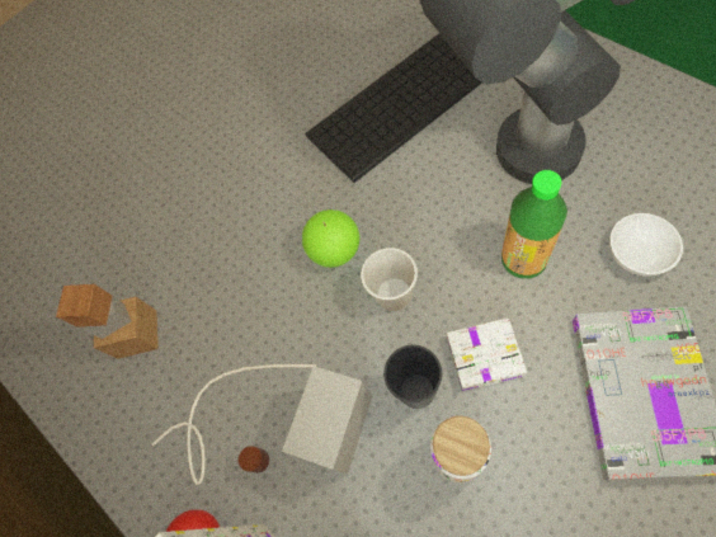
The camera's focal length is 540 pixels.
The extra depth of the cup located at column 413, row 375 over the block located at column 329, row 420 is 10.1 centimeters.
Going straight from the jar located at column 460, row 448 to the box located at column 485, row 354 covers 16.3 centimeters.
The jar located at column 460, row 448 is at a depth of 56.7 centimeters.
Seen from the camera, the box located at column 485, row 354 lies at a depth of 69.9 centimeters.
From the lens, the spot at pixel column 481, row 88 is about 90.5 centimeters away.
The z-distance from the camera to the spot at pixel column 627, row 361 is 66.7 centimeters.
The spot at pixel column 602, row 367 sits 66.8 centimeters from the camera.
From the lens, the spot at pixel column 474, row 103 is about 89.5 centimeters away.
